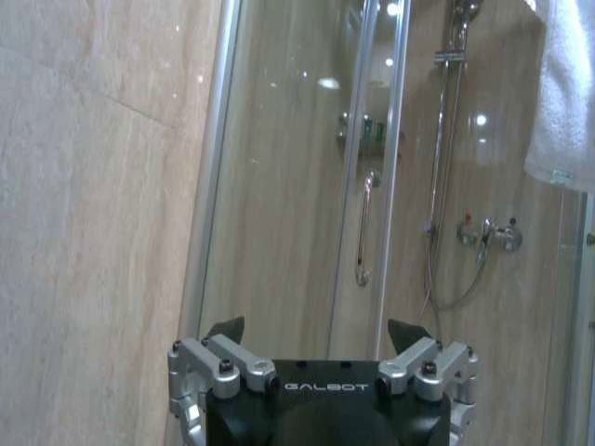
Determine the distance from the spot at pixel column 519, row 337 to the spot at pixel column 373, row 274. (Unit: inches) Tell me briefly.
Around 31.2 inches.
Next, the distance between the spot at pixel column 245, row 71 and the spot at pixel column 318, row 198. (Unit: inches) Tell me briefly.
Somewhere around 12.0 inches.
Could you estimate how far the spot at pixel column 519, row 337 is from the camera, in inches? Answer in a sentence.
It's roughly 38.7 inches from the lens.
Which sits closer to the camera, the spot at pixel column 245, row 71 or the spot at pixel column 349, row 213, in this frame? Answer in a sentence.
It's the spot at pixel column 349, row 213.
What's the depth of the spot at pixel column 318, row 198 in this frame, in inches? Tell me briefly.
About 21.9 inches.
